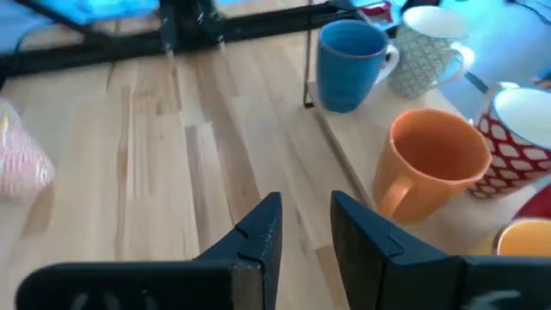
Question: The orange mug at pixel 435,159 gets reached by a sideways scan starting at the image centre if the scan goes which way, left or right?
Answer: right

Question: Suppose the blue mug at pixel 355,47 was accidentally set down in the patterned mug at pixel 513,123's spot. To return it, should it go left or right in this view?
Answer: left

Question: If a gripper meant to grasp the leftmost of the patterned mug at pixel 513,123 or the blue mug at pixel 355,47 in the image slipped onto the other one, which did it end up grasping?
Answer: the patterned mug

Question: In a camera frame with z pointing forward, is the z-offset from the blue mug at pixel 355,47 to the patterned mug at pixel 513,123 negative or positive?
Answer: negative

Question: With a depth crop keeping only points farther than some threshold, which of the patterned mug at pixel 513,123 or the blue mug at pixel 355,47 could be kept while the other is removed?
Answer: the blue mug

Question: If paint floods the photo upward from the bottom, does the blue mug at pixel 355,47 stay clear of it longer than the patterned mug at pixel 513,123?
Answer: yes

